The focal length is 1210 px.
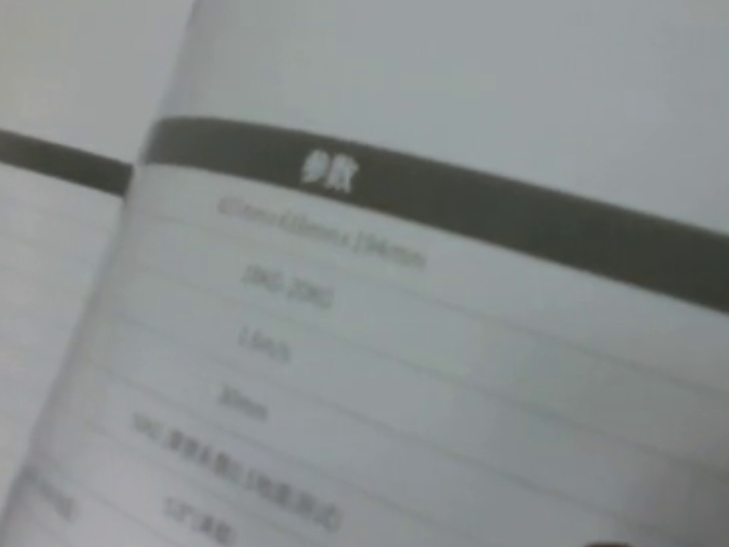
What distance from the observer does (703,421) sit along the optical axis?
155 mm

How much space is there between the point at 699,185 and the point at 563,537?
0.164 feet

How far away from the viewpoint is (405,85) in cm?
19.1

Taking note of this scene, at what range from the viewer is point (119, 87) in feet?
0.878

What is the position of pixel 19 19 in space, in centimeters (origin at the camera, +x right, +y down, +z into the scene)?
(-8.3, -6.1, 29.2)

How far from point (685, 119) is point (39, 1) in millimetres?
175

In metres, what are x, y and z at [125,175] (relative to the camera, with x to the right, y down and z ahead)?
(-0.052, -0.021, 0.262)

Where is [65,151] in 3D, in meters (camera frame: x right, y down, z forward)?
(-0.068, -0.028, 0.274)

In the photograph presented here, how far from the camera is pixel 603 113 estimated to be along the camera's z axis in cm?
17.3

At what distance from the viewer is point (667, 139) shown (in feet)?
0.549

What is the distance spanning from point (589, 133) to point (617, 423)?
0.042 metres

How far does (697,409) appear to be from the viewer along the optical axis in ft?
0.510

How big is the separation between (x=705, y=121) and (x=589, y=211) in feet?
0.063

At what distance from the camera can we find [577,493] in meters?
0.159

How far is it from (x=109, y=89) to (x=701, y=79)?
14.4 centimetres

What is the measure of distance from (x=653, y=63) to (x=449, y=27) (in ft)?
0.112

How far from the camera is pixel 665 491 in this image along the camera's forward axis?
6.10 inches

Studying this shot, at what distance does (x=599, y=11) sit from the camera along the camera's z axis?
179 mm
